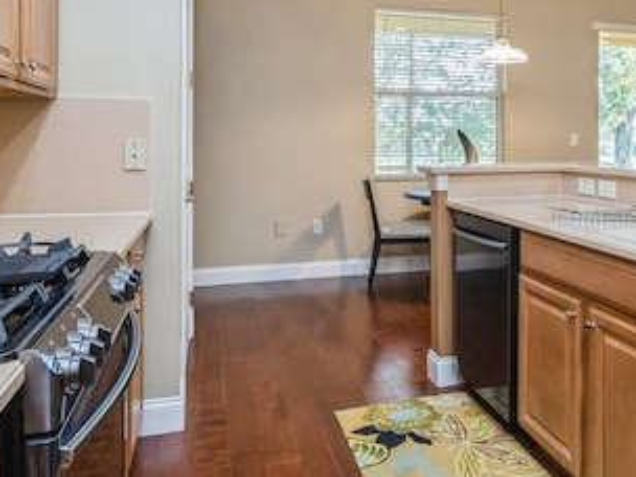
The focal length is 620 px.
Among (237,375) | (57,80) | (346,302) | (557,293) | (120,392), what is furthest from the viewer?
(346,302)

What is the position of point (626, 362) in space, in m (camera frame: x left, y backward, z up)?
(-0.86, -1.68, -0.35)

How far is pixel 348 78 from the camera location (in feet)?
16.7

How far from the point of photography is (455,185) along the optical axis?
2.80 metres

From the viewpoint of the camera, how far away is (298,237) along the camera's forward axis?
5214 millimetres

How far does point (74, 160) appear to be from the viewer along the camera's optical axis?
8.36ft

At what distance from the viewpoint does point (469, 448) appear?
2.41m

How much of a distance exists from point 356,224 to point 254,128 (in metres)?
1.16

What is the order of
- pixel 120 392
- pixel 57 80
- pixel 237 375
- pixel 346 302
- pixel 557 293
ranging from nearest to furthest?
1. pixel 120 392
2. pixel 557 293
3. pixel 57 80
4. pixel 237 375
5. pixel 346 302

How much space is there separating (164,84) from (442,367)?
1773mm

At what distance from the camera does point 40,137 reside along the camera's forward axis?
8.23ft

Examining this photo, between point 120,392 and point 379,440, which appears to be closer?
point 120,392

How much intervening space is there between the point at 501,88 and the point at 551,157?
2.76 feet

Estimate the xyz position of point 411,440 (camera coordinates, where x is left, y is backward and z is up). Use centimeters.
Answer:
(-38, -251, -77)

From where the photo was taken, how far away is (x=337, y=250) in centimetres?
529

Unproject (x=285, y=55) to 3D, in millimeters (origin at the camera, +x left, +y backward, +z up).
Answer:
(248, -4979, 1489)

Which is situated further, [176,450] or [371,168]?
[371,168]

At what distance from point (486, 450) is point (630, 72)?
4837 mm

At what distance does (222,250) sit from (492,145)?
8.24 feet

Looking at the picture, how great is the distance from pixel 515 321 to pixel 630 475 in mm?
713

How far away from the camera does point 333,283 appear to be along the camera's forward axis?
5062 millimetres

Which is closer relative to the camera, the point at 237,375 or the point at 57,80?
the point at 57,80

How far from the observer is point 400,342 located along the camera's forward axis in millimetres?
3641
